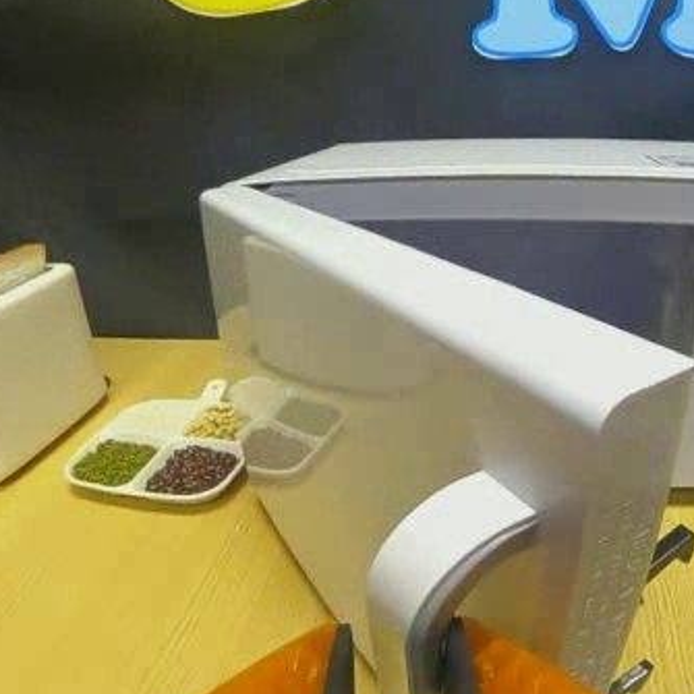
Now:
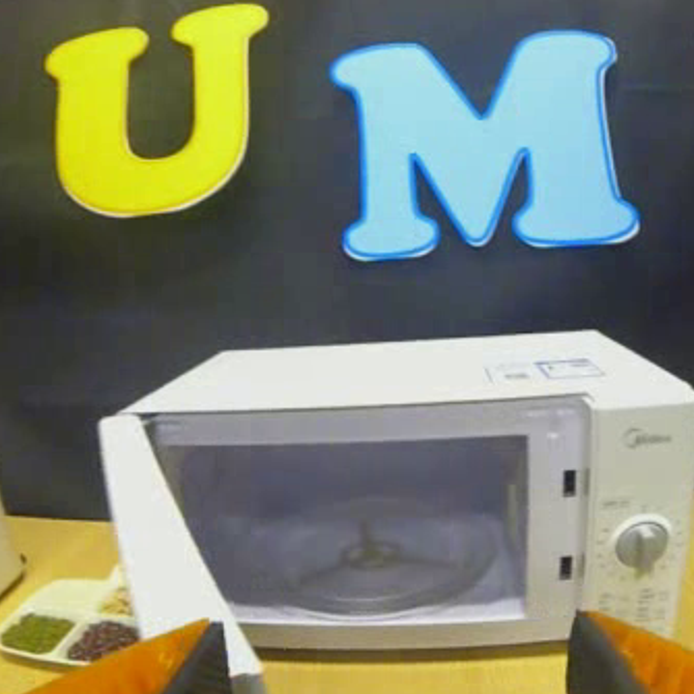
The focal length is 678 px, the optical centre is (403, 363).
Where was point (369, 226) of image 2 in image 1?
[501, 25]
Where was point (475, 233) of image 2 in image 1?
[619, 37]
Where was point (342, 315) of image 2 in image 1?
[470, 118]
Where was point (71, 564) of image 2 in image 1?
[161, 383]
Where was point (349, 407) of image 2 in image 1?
[501, 177]
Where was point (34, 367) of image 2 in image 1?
[129, 180]
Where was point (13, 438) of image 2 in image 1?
[104, 254]
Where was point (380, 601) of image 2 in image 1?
hidden
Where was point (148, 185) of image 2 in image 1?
out of view
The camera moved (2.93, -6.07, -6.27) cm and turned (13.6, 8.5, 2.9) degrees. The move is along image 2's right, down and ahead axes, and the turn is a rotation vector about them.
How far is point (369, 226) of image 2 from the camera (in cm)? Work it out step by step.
In image 1: (501, 25)
Lens distortion: too large to triangulate
Estimated depth ≈ 76.3 cm
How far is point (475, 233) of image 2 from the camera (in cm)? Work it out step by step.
In image 1: (619, 37)
Lens distortion: too large to triangulate
Estimated depth ≈ 75.5 cm
